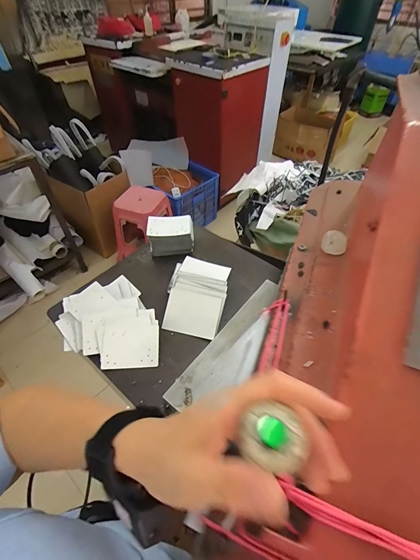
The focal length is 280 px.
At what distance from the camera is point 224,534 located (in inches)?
10.85

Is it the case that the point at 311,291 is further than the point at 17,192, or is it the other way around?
the point at 17,192

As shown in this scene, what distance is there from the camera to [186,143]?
7.246 ft

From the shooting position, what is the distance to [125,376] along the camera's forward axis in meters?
0.506

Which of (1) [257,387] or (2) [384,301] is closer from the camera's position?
(1) [257,387]

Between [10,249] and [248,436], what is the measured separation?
75.80 inches

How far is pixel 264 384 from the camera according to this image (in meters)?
0.188

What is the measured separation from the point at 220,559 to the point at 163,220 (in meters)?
0.598

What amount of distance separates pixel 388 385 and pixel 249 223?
109.9 centimetres

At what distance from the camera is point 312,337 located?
0.400 metres

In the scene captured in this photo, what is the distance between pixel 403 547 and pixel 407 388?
4.69 inches

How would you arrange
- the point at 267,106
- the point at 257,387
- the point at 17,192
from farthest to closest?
the point at 267,106
the point at 17,192
the point at 257,387

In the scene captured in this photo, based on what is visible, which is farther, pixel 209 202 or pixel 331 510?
pixel 209 202

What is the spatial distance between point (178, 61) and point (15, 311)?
1970 millimetres

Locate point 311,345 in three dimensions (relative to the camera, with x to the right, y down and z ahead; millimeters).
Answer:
(140, 90, 392)

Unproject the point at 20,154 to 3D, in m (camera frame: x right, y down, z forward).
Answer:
(-0.864, -0.571, 1.287)

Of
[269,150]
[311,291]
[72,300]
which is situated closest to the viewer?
[311,291]

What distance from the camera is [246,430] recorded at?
17.5 cm

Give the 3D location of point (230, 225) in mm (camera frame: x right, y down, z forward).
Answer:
(175, -457, 2387)

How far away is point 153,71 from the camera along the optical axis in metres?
2.071

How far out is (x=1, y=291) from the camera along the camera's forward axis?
1.619 meters

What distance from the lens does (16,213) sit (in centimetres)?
166.8

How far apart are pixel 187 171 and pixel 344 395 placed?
2.162 m
